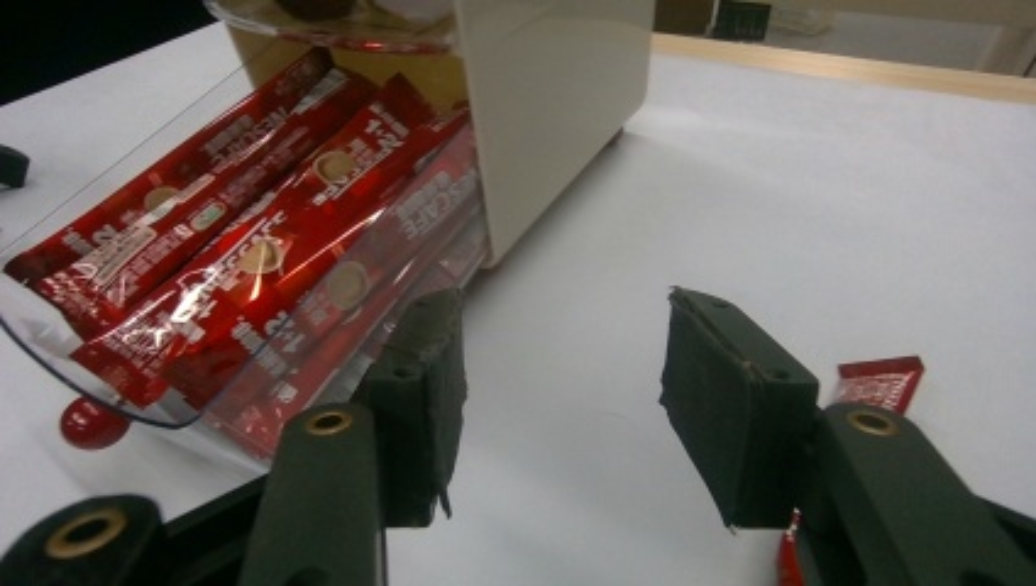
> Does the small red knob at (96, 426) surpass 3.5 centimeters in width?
no
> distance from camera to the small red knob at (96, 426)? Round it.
It's 16 centimeters away.
